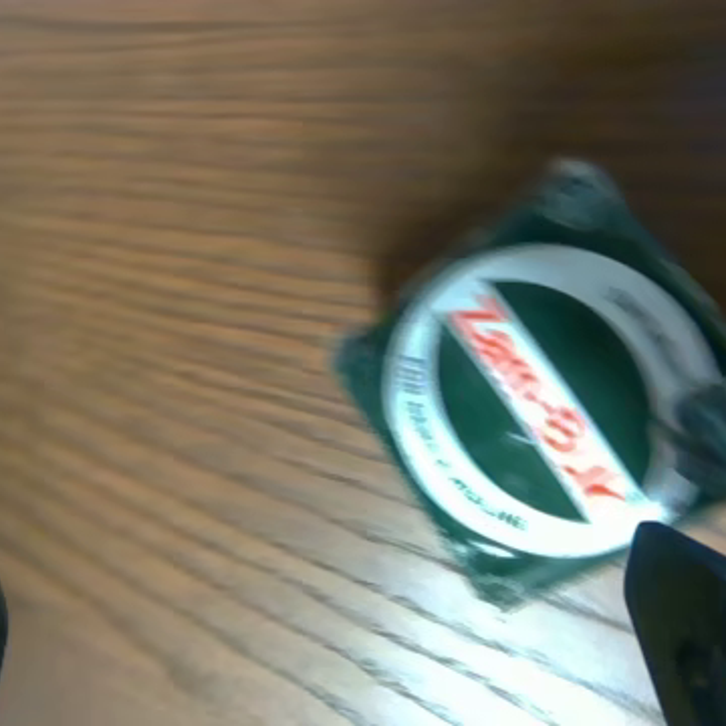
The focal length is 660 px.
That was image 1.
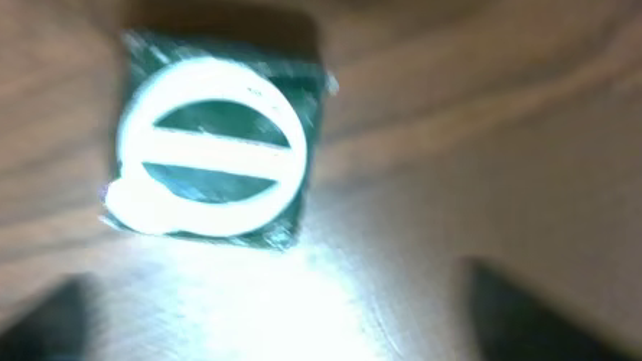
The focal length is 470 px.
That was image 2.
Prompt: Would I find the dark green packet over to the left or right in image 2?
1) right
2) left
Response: 2) left

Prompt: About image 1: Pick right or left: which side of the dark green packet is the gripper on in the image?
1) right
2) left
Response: 2) left

